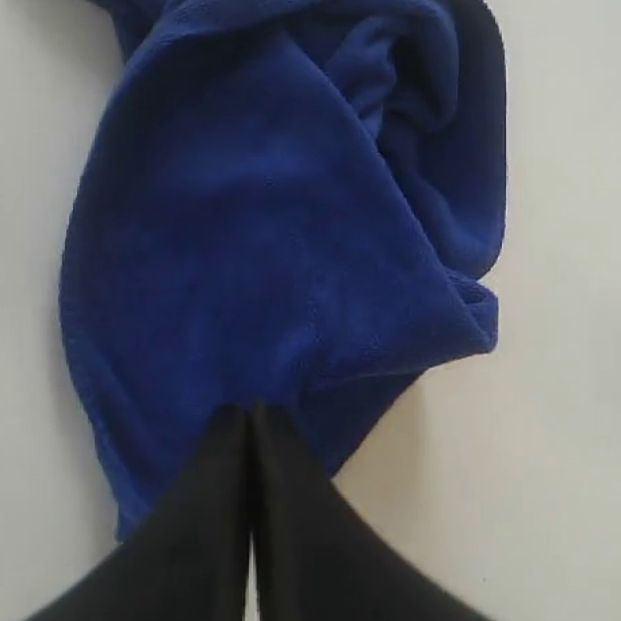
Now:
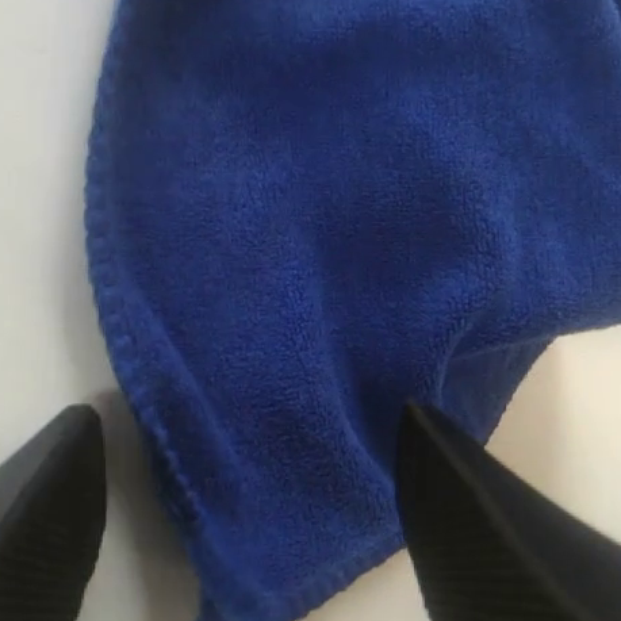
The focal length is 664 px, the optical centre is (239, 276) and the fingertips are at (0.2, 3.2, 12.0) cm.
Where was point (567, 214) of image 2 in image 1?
[369, 295]
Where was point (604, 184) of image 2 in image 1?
[393, 276]
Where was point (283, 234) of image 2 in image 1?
[189, 309]
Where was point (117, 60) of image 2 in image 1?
[79, 213]
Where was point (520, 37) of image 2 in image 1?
[332, 190]
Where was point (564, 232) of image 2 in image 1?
[368, 306]
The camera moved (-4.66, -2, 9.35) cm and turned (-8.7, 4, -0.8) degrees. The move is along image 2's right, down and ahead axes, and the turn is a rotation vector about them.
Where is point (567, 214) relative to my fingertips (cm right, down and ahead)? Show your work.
Match in image 1: (369, 295)
Lens distortion: small
Corrected for the turn = (369, 295) rotated by (8.7, -4, 0.8) degrees = (323, 196)
Shift in x = 323 - 567 = -244 px
Pixels from centre = 323 - 239 = 84 px
Depth = (focal length * move right - pixels from centre * move ahead) / shift = (664 * (-4.66) - 84 * 9.35) / (-244) = (-3094.24 - 785.4) / (-244) = -3879.64 / (-244) = 15.9 cm
Right of the camera = (x - centre x) * depth / focal length = (567 - 239) * 15.9 / 664 = 7.9 cm
Down from the camera = (y - centre y) * depth / focal length = (214 - 276) * 15.9 / 664 = -1.5 cm
Offset = (right, down, depth) - fingertips = (7.9, -1.5, 15.9) - (0.2, 3.2, 12.0) = (7.7, -4.7, 3.9) cm
Between the fingers? no
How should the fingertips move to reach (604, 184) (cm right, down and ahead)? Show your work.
Match in image 1: (393, 276)
Lens distortion: small
Corrected for the turn = (393, 276) rotated by (8.7, -4, 0.8) degrees = (347, 177)
Shift in x = 347 - 604 = -257 px
Pixels from centre = 347 - 239 = 108 px
Depth = (focal length * move right - pixels from centre * move ahead) / shift = (664 * (-4.66) - 108 * 9.35) / (-257) = (-3094.24 - 1009.8) / (-257) = -4104.04 / (-257) = 16.0 cm
Right of the camera = (x - centre x) * depth / focal length = (604 - 239) * 16.0 / 664 = 8.8 cm
Down from the camera = (y - centre y) * depth / focal length = (184 - 276) * 16.0 / 664 = -2.2 cm
Offset = (right, down, depth) - fingertips = (8.8, -2.2, 16.0) - (0.2, 3.2, 12.0) = (8.6, -5.4, 4.0) cm
Between the fingers? no
